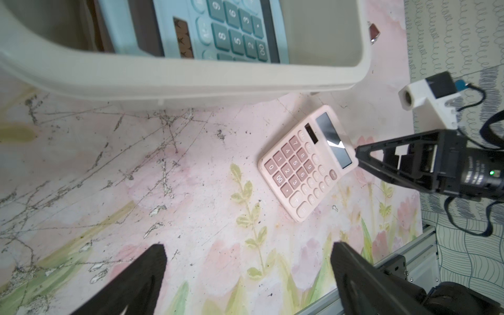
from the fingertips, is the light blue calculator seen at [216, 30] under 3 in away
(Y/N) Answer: N.
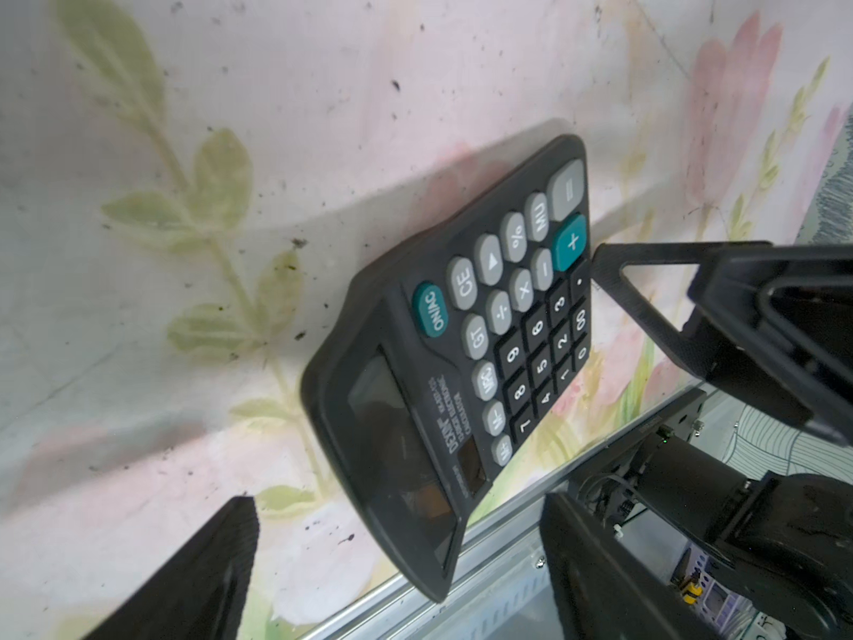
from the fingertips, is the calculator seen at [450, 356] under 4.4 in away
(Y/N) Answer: Y.
